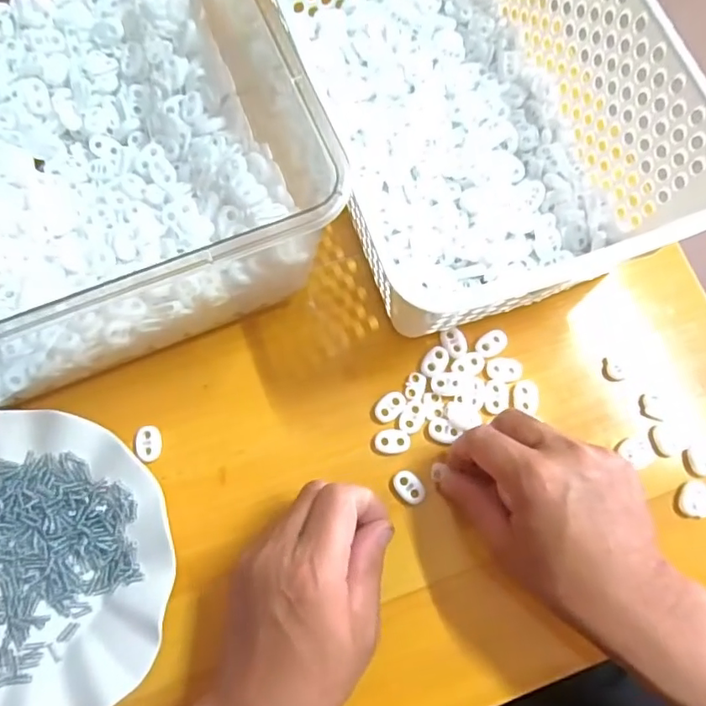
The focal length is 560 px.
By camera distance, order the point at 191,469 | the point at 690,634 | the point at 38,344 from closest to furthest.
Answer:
the point at 690,634, the point at 38,344, the point at 191,469

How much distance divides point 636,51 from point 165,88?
0.305 metres

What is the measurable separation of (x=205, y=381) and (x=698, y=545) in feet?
1.090

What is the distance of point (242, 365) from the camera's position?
0.375 meters

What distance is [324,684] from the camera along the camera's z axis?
0.860 feet

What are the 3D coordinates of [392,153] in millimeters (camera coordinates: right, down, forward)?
(28, -141, 394)

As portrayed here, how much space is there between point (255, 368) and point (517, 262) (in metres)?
0.192

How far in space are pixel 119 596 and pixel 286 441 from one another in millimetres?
131

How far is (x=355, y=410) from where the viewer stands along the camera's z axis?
1.209 feet

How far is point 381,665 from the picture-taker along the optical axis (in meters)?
0.333

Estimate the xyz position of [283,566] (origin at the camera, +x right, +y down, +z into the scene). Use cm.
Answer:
(-3.3, 10.3, 26.9)

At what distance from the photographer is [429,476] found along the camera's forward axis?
355 millimetres

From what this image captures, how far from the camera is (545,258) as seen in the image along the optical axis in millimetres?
382

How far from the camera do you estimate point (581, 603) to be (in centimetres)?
27.3

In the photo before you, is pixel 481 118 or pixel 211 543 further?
pixel 481 118

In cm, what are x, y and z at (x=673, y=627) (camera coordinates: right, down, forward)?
(15.2, 13.0, 26.4)

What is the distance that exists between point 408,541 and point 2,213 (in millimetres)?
332

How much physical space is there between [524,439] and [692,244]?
963mm

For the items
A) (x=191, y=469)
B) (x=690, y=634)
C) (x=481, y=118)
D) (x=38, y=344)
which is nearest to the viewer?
(x=690, y=634)

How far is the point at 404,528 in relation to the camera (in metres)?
0.347

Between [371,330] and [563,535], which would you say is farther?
[371,330]

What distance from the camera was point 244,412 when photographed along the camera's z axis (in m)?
0.368
